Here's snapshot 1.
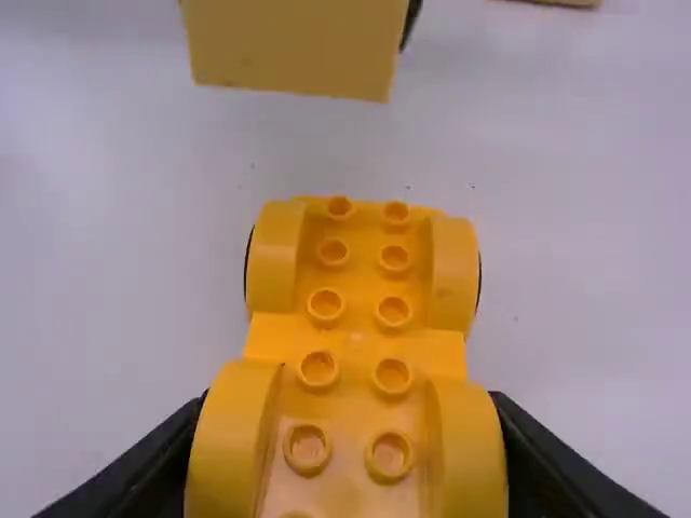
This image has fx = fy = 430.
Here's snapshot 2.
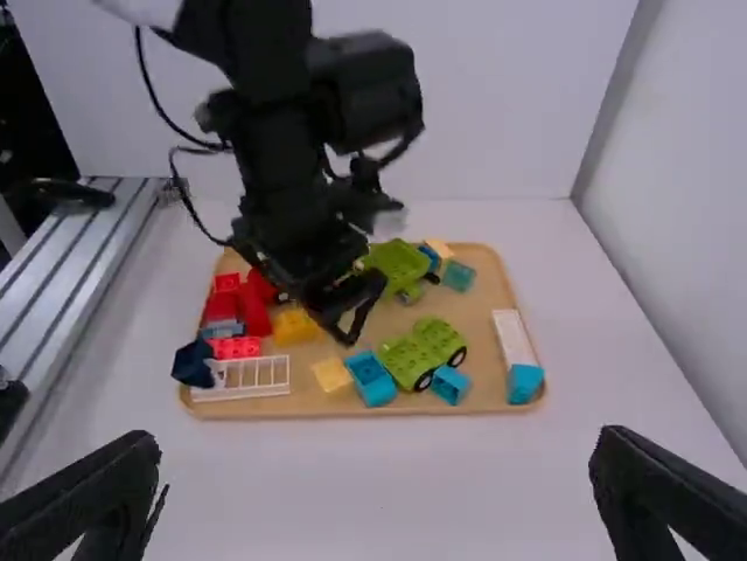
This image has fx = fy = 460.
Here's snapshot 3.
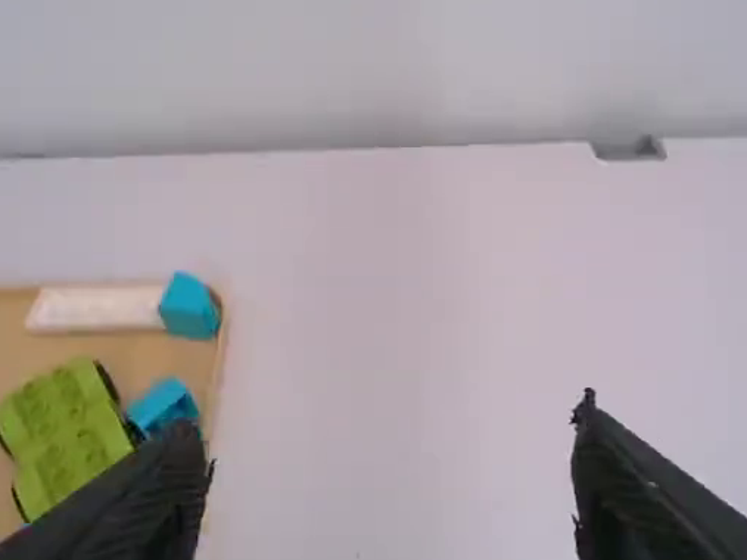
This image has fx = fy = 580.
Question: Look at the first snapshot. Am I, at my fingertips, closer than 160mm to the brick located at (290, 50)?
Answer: yes

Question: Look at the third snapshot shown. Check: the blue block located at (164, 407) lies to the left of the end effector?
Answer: yes

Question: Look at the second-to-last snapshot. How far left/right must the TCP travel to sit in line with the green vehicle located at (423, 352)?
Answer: Approximately 49mm right.

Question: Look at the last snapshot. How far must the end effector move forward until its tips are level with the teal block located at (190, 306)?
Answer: Looks like 242mm.

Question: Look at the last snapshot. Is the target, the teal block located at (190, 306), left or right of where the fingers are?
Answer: Should be left.

